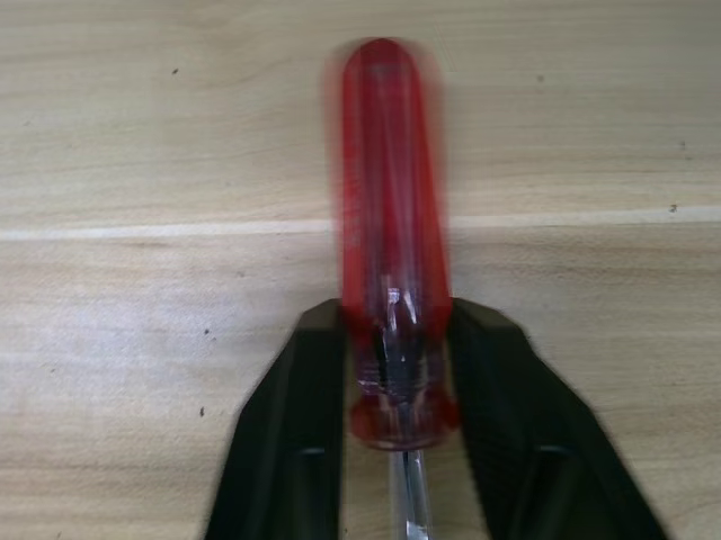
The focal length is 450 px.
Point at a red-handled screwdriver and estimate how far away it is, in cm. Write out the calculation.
Location: (392, 248)
Opposite edges: (343, 290), (446, 286)
Size in pixels = √((446 − 343)² + (290 − 286)²) = 103 px
Actual size ≈ 2.2 cm
Distance from the camera = focal length × actual size ÷ size in pixels = 450 × 2.2 ÷ 103 = 9.6 cm
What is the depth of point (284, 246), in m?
0.110
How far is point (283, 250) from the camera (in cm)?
11.0
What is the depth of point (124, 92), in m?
0.118
